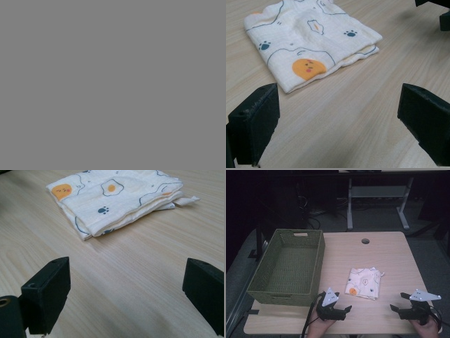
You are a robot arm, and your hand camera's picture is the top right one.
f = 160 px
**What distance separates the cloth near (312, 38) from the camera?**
20.3 cm

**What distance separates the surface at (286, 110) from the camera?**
15.0 cm

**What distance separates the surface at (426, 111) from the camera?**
7.8 cm

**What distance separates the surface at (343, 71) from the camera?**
19.4 cm

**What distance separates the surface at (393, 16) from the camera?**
30.5 cm

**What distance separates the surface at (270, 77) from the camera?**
17.2 cm

